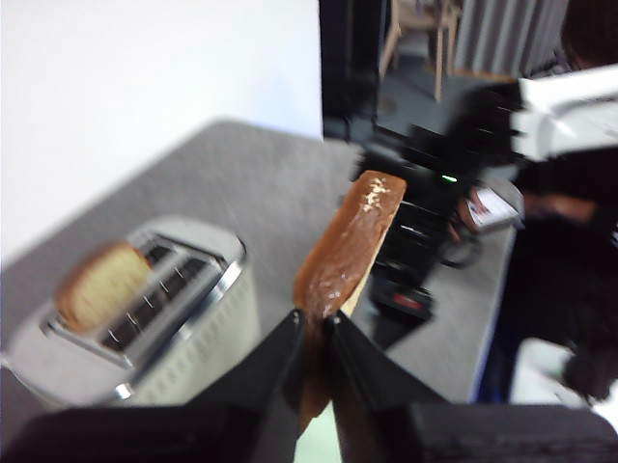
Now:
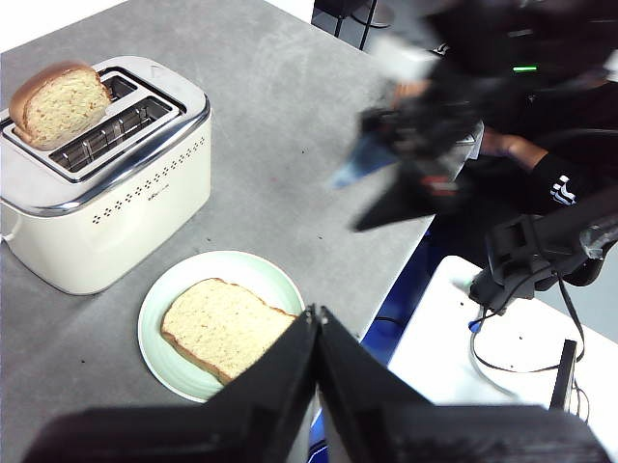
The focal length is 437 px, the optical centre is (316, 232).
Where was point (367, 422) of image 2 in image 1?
on the gripper
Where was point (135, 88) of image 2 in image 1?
[172, 249]
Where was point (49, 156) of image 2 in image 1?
[99, 342]
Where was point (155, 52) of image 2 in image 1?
[186, 200]
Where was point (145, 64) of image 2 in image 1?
[178, 222]
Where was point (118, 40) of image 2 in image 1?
[152, 198]
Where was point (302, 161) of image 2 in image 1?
hidden
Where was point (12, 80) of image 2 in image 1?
[59, 259]
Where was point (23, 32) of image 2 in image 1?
[65, 212]
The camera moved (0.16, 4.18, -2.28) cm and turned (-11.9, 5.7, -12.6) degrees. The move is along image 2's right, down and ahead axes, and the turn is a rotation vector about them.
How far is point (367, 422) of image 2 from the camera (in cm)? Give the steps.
In image 1: it moves with the camera, so can't triangulate
Depth ≈ 6.4 cm
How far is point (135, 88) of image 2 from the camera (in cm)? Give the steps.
In image 1: (172, 249)
Lens distortion: small
With the camera's turn undone = (172, 249) rotated by (11.9, -5.7, 12.6) degrees = (128, 118)
Shift in y = 118 - 88 = 30 px
Pixels from centre = 118 - 232 = -114 px
Depth = (focal length × move down - pixels from centre × move ahead) / shift = (437 × 4.18 - (-114) × (-2.28)) / 30 = (1826.66 - 259.92) / 30 = 1566.74 / 30 = 52.2 cm
